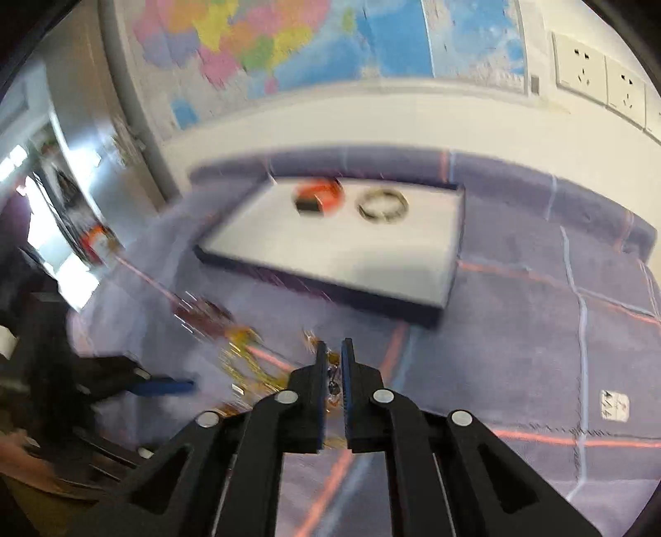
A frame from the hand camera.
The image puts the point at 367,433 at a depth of 0.064 m.
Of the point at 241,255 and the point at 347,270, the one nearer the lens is the point at 347,270.
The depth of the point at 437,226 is 0.258 m.
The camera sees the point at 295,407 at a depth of 0.072 m.
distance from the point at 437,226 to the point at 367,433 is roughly 0.247 m
